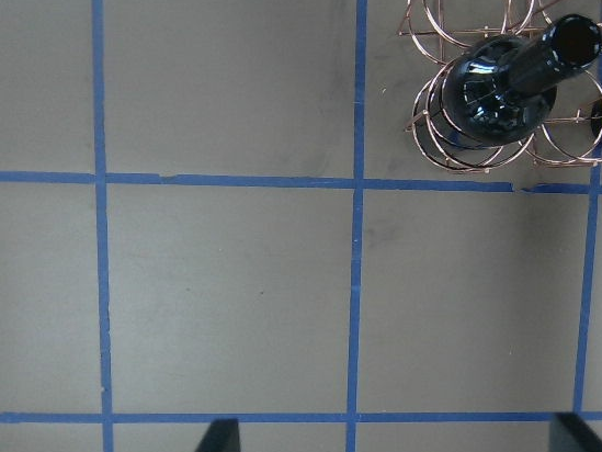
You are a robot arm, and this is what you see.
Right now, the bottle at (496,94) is 22.8 centimeters from the gripper tips.
